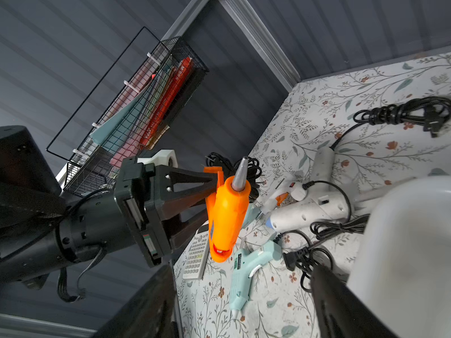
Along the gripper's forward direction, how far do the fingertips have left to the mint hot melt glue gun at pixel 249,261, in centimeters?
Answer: 19.3 centimeters
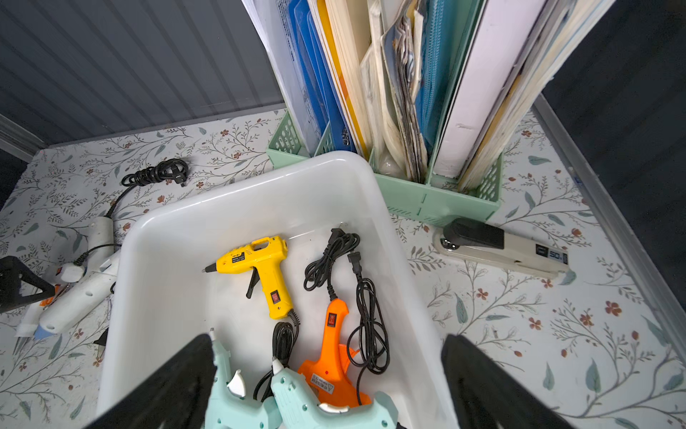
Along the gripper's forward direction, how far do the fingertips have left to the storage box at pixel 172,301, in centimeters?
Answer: 16.6 centimeters
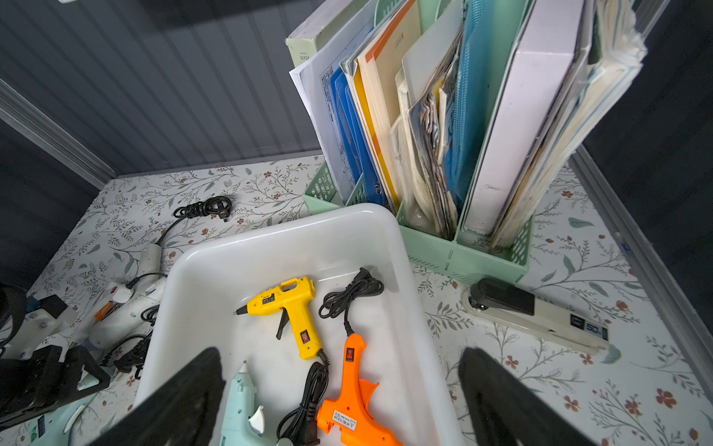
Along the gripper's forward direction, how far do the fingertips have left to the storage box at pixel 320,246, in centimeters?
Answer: 25.0 centimeters
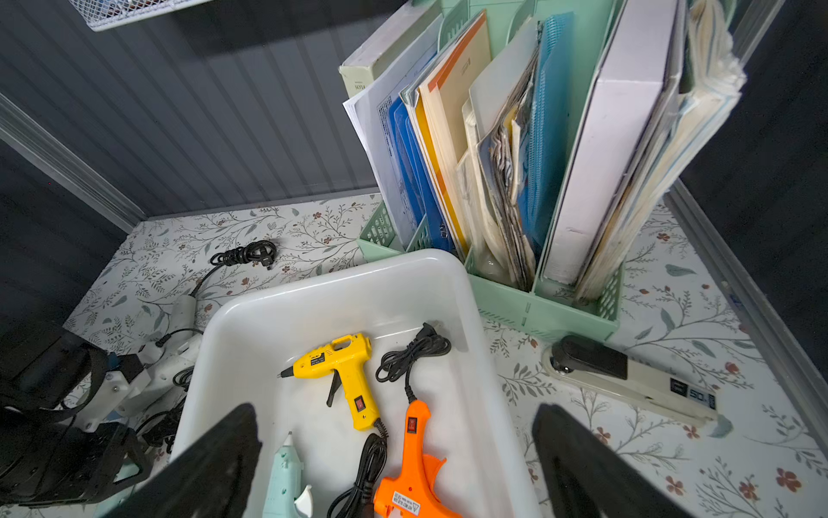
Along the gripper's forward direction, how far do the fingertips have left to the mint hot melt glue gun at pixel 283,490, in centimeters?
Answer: 11.3 centimeters
